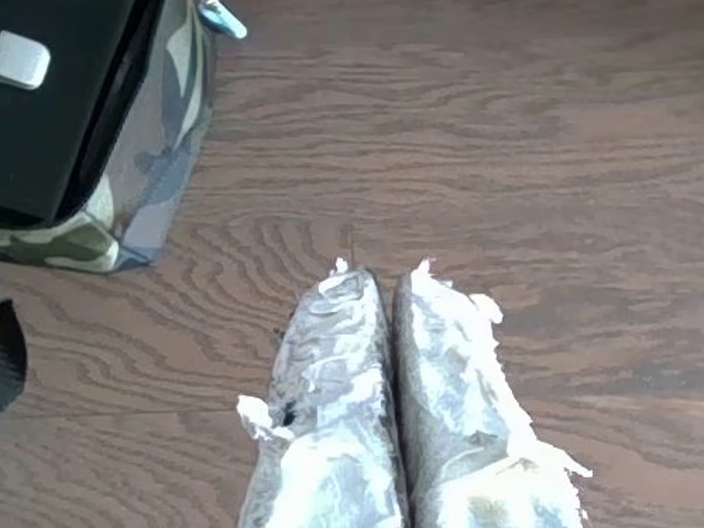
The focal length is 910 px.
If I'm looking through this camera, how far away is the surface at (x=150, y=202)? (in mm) 601 mm
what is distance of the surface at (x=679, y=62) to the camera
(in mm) 679 mm
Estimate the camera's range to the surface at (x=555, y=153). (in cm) 66.4 cm
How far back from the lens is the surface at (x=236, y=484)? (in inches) 23.9 in
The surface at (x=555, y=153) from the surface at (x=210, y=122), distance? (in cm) 24.6 cm
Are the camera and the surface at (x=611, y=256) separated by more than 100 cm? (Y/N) N
